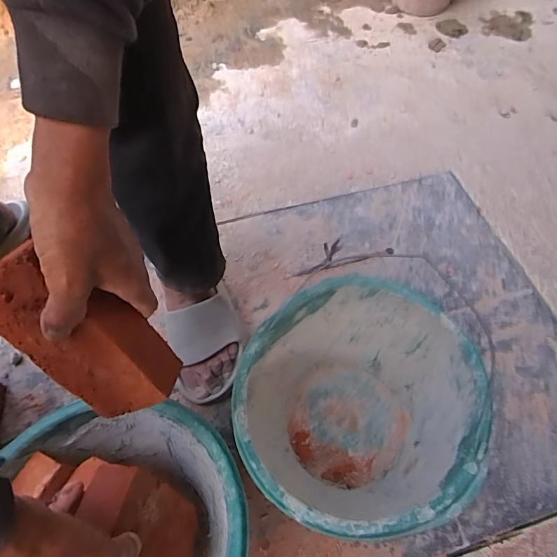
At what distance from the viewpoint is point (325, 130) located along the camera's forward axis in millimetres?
926

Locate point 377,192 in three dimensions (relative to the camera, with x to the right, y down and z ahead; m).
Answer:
(0.196, -0.170, 0.818)

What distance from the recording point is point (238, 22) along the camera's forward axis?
1.134m

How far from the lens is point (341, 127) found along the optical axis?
3.052ft

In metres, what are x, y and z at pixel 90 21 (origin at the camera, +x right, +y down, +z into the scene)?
(-0.100, -0.136, 0.219)

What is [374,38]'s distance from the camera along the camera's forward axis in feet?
3.576

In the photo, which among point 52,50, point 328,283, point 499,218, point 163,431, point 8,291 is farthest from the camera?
point 499,218

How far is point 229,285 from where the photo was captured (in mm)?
718

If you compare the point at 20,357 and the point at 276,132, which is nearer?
the point at 20,357

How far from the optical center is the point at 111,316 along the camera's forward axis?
1.053ft

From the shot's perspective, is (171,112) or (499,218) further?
(499,218)

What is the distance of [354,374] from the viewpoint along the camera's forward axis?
0.620m

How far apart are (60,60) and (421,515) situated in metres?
0.445

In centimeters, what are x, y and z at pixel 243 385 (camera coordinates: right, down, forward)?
(-3.9, 11.6, 45.0)

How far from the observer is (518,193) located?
811 millimetres

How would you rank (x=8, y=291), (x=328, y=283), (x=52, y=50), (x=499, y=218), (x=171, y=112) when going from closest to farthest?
1. (x=52, y=50)
2. (x=8, y=291)
3. (x=171, y=112)
4. (x=328, y=283)
5. (x=499, y=218)

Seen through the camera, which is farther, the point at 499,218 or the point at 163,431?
the point at 499,218

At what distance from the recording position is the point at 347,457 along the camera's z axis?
56.1 cm

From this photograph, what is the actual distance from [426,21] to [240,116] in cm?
62.2

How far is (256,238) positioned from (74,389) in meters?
0.470

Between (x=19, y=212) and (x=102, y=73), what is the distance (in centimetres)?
64.9

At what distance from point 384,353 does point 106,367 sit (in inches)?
15.01

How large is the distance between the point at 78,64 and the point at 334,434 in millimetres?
524
